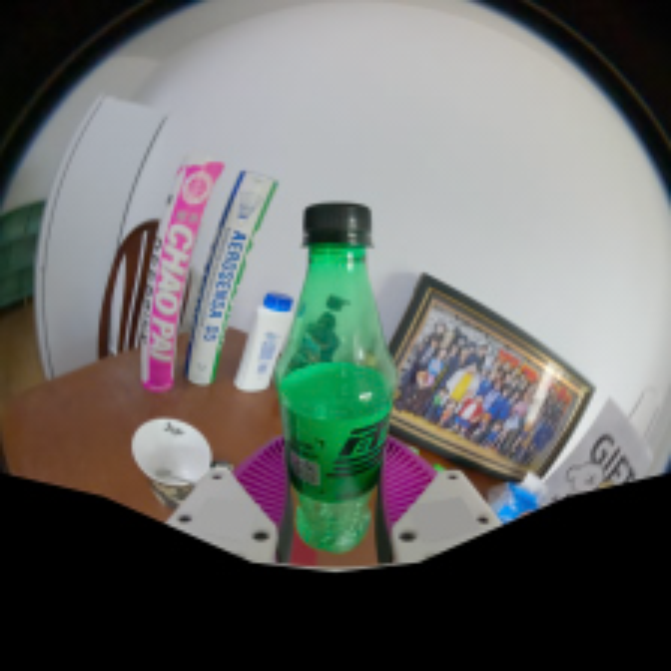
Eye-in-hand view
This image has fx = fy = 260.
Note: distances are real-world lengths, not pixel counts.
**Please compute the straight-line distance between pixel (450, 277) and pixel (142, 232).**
Roughly 93.6 cm

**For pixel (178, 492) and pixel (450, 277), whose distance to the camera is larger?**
Pixel (450, 277)

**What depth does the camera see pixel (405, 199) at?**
Roughly 54.2 cm

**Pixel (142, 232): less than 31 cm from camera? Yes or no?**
No

